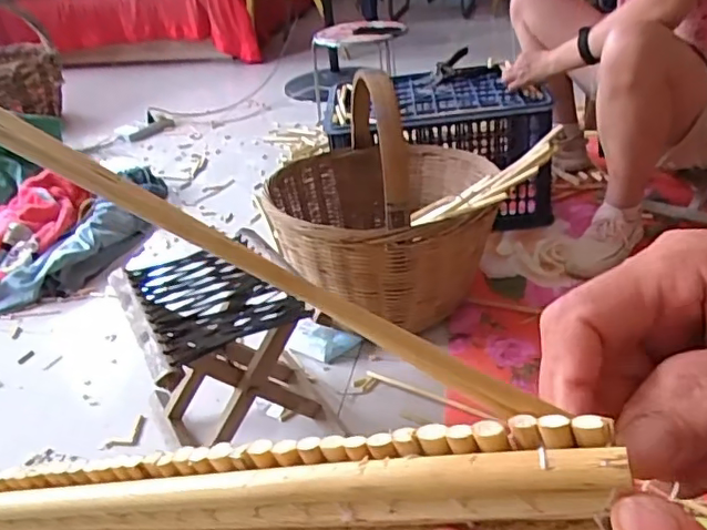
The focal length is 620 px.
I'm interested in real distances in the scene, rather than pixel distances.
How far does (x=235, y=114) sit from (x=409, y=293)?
4.431 feet

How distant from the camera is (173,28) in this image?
253.3cm

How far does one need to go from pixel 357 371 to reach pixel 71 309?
609mm

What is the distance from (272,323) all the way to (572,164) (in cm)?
109.4

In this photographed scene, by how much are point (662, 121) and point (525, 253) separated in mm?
351

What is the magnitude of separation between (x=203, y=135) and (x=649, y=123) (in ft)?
4.362

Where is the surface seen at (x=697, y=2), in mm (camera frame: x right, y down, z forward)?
(603, -460, 1092)

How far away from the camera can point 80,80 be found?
7.887 ft

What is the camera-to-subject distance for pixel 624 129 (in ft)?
3.615

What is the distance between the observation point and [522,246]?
4.335 feet

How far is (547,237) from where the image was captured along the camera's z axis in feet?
4.371

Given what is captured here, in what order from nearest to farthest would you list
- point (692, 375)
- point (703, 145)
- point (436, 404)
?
point (692, 375), point (436, 404), point (703, 145)

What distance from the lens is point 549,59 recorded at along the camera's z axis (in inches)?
49.91

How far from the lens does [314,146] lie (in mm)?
1861

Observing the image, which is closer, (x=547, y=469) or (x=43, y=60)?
(x=547, y=469)

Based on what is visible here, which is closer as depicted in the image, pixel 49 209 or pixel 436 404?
pixel 436 404

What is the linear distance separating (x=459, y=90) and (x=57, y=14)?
6.348ft

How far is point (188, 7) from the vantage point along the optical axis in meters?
2.545

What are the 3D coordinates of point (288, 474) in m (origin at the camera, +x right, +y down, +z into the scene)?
(-0.018, 0.057, 0.170)

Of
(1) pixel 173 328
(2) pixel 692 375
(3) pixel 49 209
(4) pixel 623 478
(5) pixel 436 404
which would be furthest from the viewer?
(3) pixel 49 209

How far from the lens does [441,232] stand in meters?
0.949

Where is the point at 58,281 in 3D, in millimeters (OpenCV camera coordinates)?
(-614, 33, 1295)
